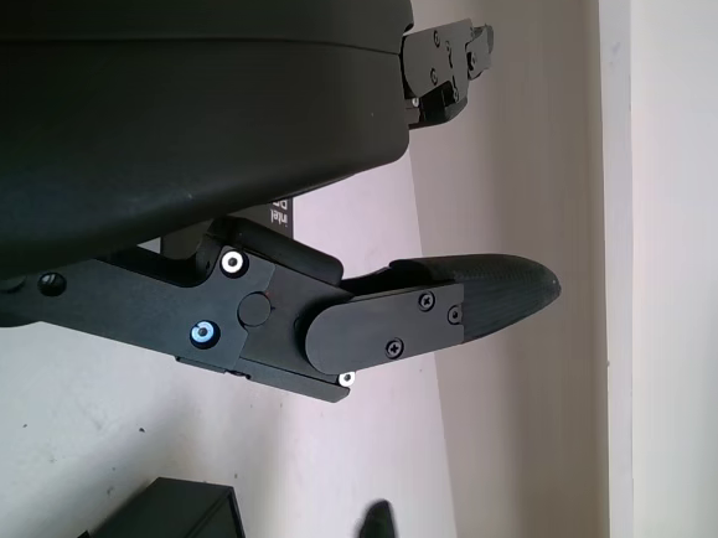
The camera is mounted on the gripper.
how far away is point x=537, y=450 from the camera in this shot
Somewhere near 532 millimetres.
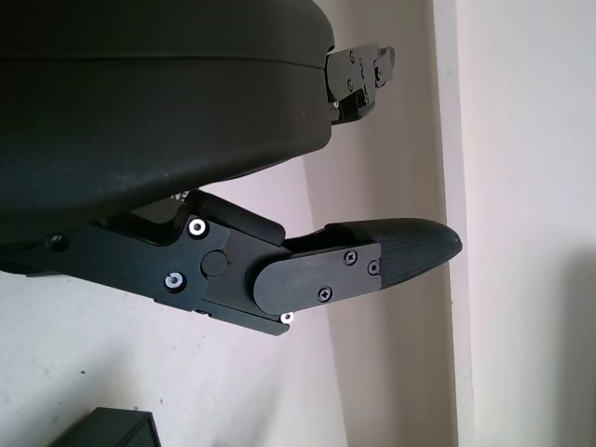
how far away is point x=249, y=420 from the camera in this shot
Somewhere near 277 millimetres.
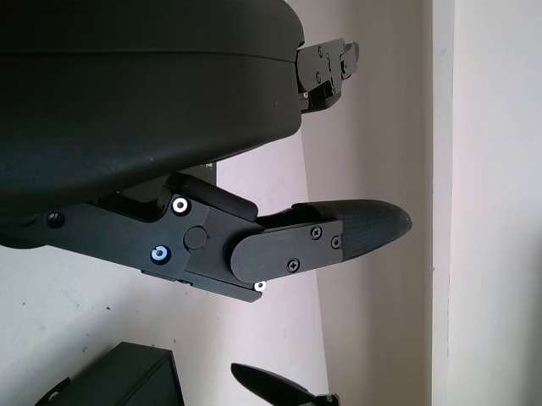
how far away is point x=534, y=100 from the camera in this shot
Somewhere near 370 millimetres.
